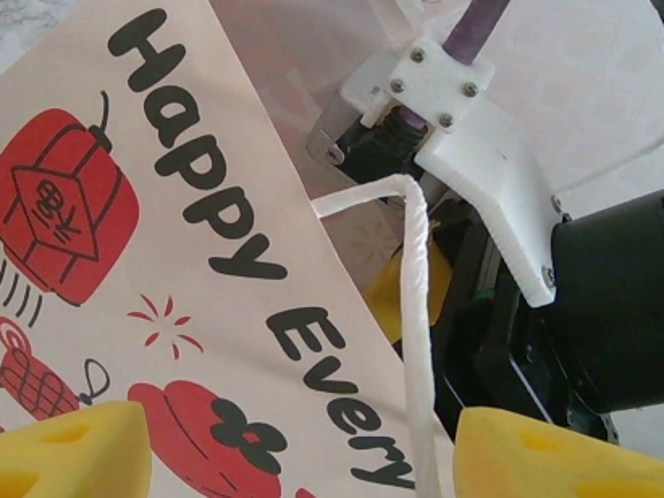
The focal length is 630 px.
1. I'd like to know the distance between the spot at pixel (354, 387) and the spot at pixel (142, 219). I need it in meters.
Just about 0.07m.
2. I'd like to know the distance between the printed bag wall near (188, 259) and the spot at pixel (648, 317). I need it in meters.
Just about 0.12m.
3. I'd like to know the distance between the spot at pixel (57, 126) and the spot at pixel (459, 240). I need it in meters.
Just about 0.14m.
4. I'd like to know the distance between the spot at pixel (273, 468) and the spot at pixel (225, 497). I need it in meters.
Just about 0.03m.
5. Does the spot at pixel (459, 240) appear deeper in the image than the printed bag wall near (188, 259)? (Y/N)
Y
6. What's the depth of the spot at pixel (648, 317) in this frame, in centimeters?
The spot at pixel (648, 317) sits about 16cm away.
